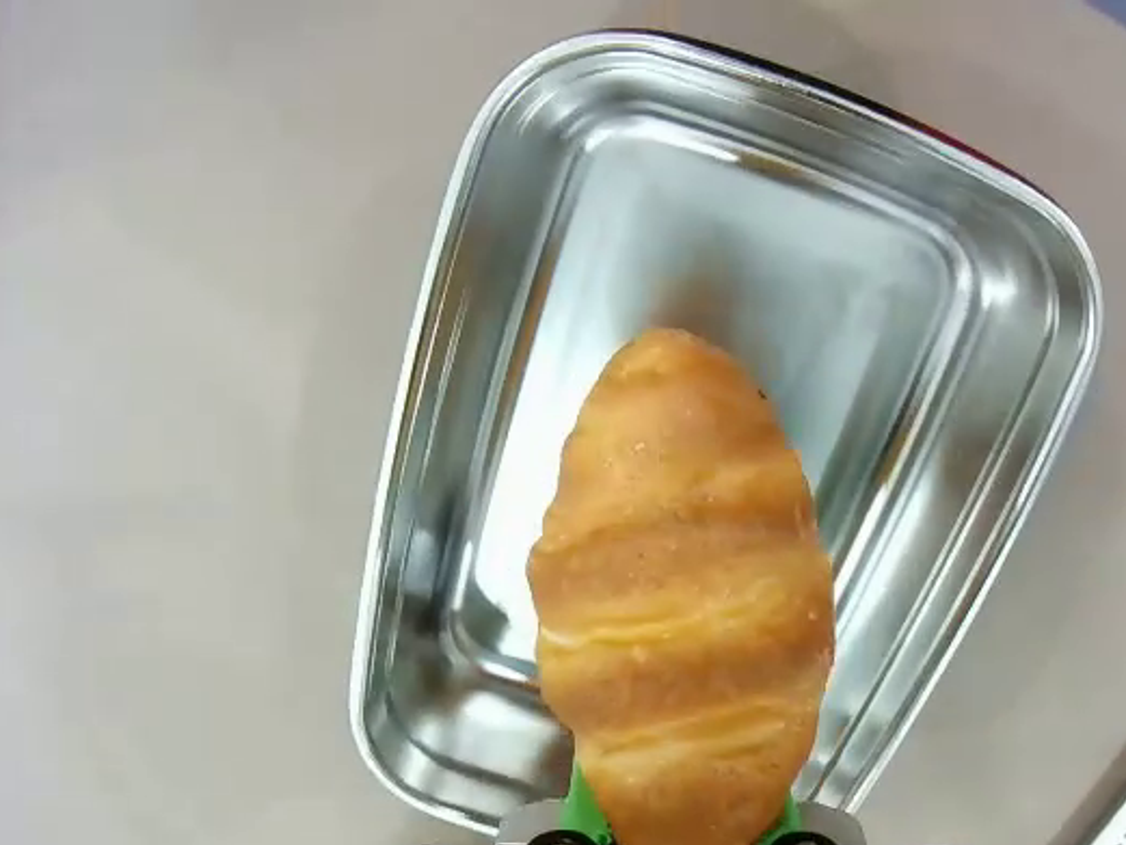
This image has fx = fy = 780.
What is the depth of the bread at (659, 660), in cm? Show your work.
True size: about 4.4 cm
Edges: (539, 660), (830, 660)
Apparent size = 830 - 539 = 291 px
Distance from the camera = focal length * true size / apparent size = 780 * 4.4 / 291 = 11.8 cm
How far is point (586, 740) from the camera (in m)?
0.113
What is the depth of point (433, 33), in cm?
15.9
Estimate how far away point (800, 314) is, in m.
0.188
